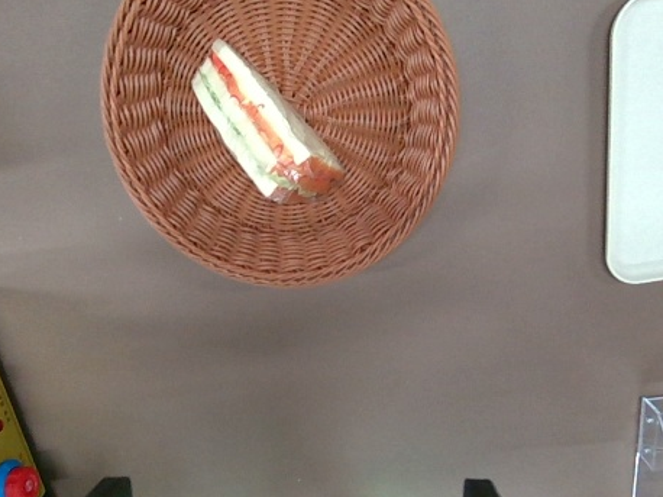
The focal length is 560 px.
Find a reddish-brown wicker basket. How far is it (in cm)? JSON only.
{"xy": [342, 28], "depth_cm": 47.4}
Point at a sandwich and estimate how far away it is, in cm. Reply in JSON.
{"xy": [271, 141], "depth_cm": 41.4}
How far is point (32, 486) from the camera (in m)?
0.62
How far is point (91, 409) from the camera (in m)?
0.63
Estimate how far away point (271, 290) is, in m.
0.58
